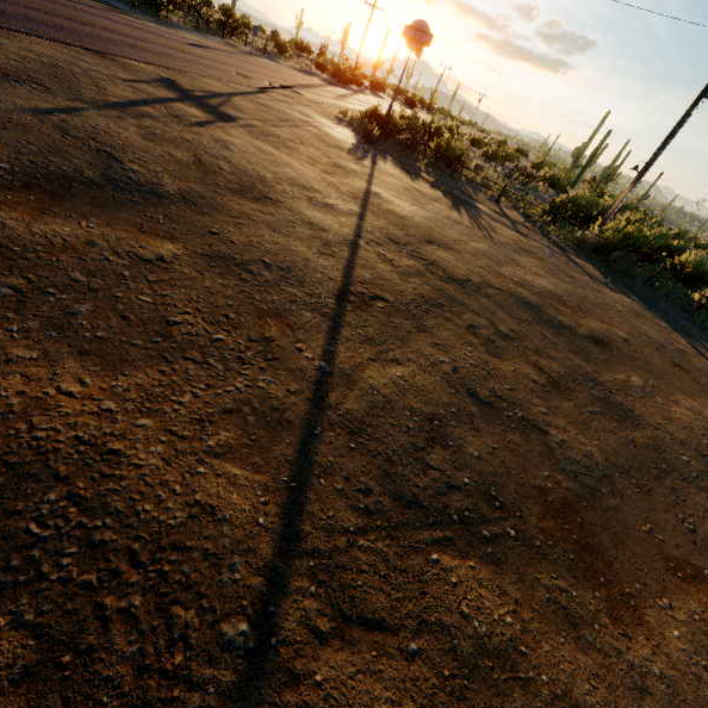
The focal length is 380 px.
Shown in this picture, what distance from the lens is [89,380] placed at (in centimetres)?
294

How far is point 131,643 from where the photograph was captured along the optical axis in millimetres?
1913

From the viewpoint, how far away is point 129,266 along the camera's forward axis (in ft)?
13.6

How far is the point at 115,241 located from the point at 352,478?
382cm

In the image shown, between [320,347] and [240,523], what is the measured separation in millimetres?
2271

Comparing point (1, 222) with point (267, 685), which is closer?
point (267, 685)

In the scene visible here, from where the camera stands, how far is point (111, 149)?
5.92 m

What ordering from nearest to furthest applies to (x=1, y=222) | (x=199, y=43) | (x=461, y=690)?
(x=461, y=690) → (x=1, y=222) → (x=199, y=43)

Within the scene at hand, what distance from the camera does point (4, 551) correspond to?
198cm

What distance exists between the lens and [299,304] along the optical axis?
16.2ft

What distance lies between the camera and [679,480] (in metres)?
5.22

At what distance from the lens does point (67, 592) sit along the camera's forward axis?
196 cm

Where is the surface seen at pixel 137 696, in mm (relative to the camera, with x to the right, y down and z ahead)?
(-1040, 1648, 1783)

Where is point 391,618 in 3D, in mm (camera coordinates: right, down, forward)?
(247, 1744, 2482)

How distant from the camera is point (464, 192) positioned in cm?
1693

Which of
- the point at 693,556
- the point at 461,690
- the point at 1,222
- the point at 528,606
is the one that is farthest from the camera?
the point at 693,556

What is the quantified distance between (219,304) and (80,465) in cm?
229

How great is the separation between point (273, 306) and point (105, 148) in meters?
3.98

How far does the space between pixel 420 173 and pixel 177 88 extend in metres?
9.22

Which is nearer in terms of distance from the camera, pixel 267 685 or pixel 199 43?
pixel 267 685

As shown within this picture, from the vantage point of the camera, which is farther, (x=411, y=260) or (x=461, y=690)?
(x=411, y=260)

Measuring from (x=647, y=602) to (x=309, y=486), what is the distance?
10.7ft

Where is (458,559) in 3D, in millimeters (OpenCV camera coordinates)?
(830, 1639, 3012)
